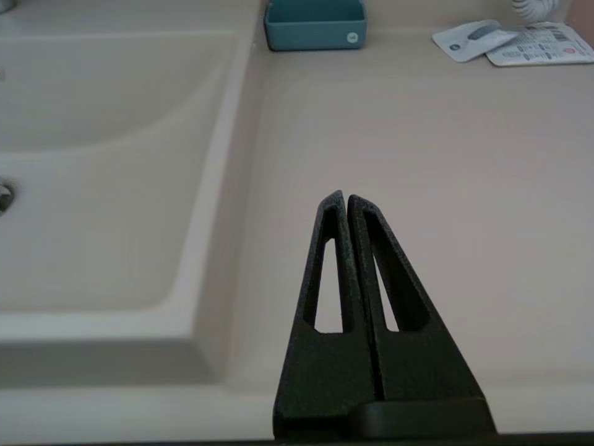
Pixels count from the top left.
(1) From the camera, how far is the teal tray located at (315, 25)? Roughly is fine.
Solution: 464 mm
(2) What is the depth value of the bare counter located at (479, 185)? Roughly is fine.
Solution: 337 mm
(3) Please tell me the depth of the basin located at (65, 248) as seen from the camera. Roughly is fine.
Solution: 378 mm
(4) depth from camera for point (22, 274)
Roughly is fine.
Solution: 365 mm
